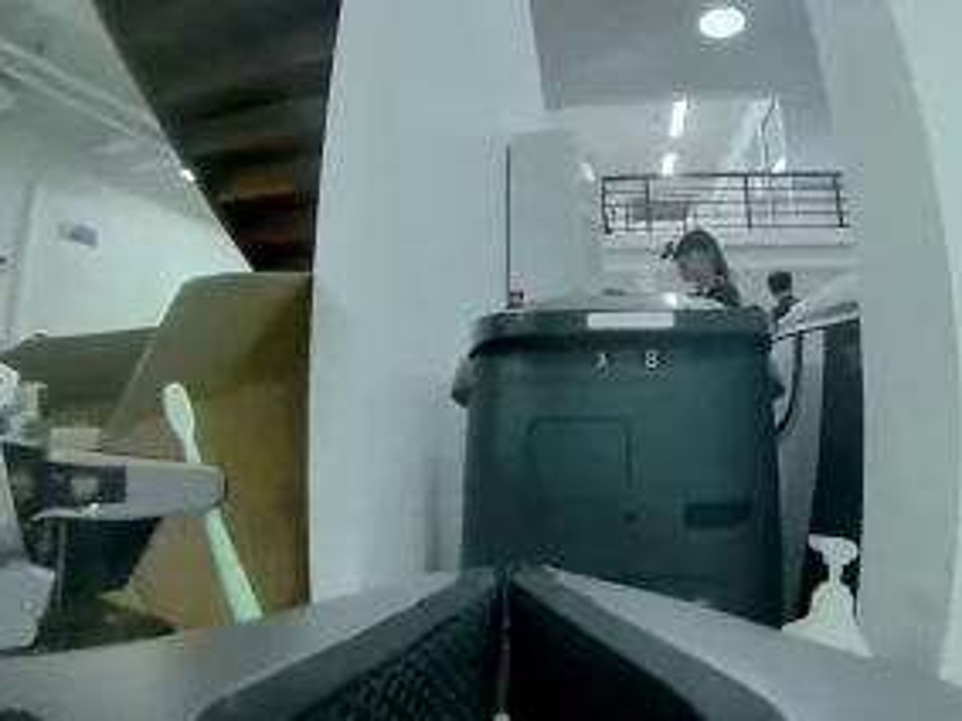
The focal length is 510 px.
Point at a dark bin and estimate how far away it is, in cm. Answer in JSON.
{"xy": [644, 447], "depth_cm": 78.1}
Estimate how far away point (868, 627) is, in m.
0.574
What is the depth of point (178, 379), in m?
0.652
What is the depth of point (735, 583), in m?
0.740
